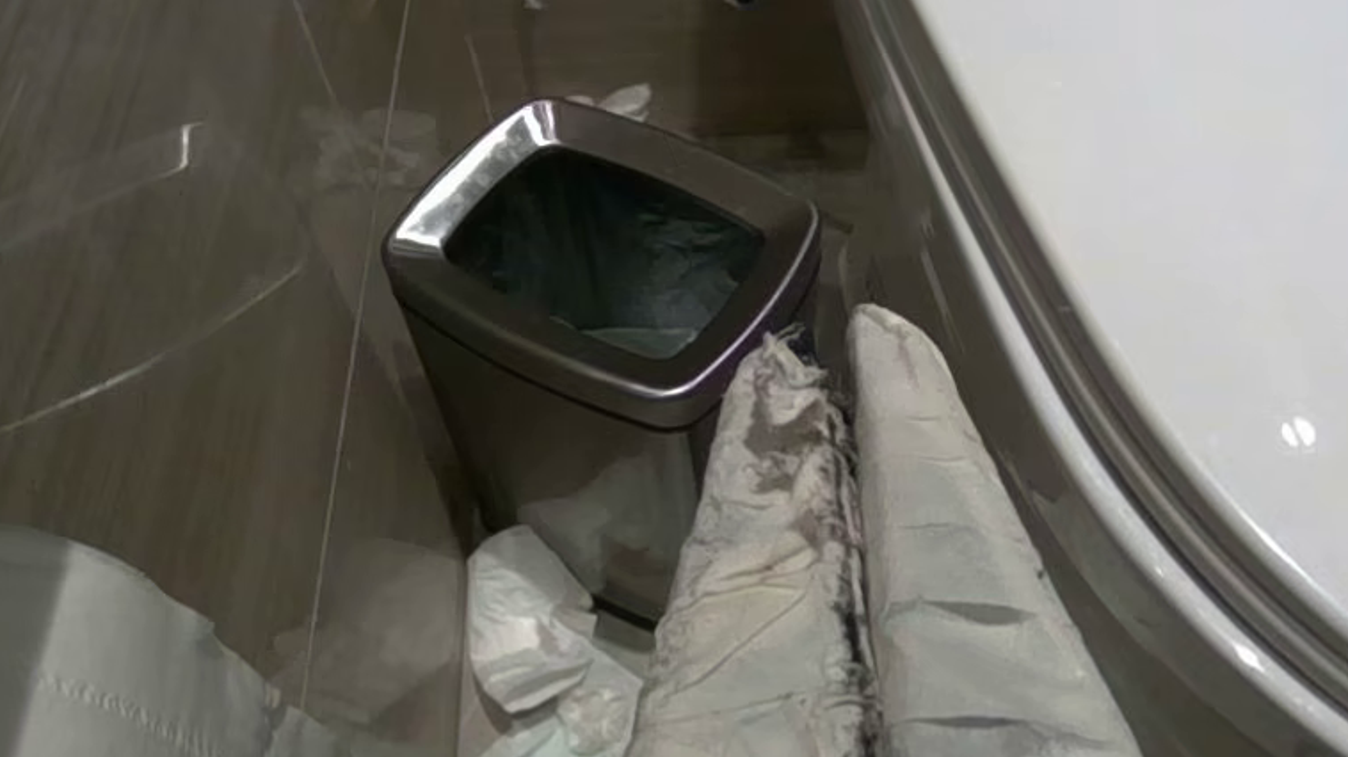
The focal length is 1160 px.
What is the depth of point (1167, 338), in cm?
39.4
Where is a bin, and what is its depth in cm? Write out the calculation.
Location: (598, 254)
Edges: (482, 512), (664, 132)
Apparent size = √((664 - 482)² + (512 - 132)²) = 421 px
Real size ≈ 27.5 cm
Depth = focal length · real size / apparent size = 1160 · 27.5 / 421 = 75.8 cm
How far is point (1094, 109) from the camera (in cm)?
45.5
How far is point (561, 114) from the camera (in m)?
0.688
